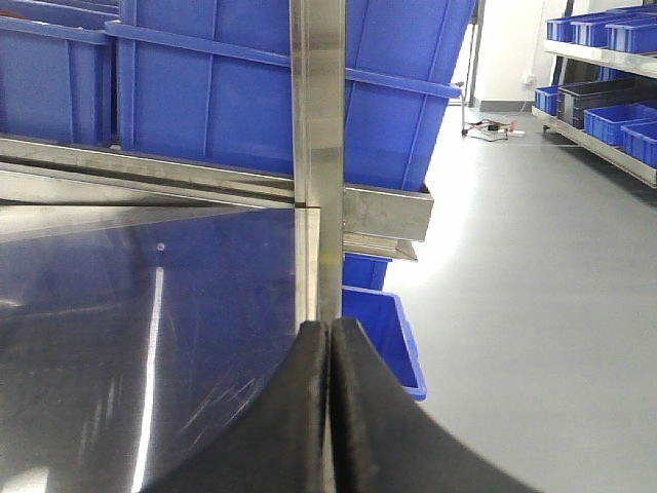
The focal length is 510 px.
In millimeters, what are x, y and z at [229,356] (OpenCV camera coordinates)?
(-73, 94, 378)

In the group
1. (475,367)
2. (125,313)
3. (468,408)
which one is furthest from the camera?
(475,367)

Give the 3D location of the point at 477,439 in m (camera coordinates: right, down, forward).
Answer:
(0.392, 0.545, 1.334)

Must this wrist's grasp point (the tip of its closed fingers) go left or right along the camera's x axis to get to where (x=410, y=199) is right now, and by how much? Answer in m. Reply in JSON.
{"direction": "right", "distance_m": 0.117}

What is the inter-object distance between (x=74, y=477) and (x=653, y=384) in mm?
1698

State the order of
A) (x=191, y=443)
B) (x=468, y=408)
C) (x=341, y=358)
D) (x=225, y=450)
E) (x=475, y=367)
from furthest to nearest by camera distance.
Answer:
(x=475, y=367) > (x=468, y=408) > (x=191, y=443) > (x=341, y=358) > (x=225, y=450)

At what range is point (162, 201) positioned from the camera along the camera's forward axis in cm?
68.2

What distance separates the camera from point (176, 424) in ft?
1.03

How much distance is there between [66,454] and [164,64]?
52.9cm

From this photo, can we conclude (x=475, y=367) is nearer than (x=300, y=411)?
No

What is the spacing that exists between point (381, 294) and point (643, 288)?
4.547 feet

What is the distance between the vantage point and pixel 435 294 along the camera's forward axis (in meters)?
2.00

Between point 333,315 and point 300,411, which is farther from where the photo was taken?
point 333,315

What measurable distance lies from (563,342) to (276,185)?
1.41 metres

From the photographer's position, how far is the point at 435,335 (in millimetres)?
1750

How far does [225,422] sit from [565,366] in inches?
61.12

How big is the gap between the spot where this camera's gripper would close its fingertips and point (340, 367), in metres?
0.03

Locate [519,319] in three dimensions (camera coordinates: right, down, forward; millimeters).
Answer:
(694, 324, 1841)

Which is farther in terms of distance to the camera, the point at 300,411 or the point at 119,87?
the point at 119,87

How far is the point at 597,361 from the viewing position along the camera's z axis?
1628mm

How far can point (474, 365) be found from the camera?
160.9cm

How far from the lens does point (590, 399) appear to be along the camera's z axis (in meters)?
1.47

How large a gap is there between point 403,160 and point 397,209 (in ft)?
0.24

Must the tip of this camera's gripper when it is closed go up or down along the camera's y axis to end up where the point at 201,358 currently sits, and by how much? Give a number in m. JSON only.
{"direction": "down", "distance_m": 0.065}

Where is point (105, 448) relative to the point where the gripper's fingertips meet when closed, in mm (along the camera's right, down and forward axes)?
(-129, 97, 177)

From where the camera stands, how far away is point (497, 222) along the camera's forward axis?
8.776ft

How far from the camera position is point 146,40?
656 millimetres
